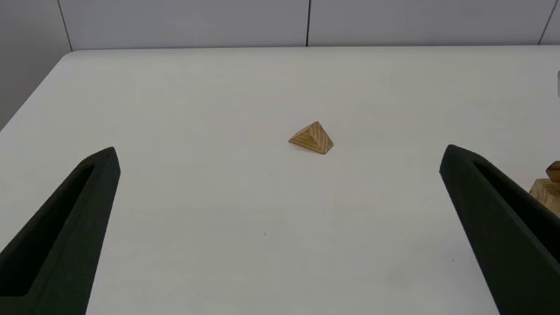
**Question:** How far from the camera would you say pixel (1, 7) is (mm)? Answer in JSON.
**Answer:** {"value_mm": 663}

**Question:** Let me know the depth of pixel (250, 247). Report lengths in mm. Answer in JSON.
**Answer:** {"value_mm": 372}

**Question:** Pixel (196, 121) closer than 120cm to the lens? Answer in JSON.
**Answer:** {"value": true}

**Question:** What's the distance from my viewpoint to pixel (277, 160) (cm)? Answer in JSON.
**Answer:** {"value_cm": 47.5}

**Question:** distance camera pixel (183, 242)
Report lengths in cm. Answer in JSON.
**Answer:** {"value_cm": 37.3}

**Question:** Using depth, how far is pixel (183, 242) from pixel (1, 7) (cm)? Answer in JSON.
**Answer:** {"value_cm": 55.6}

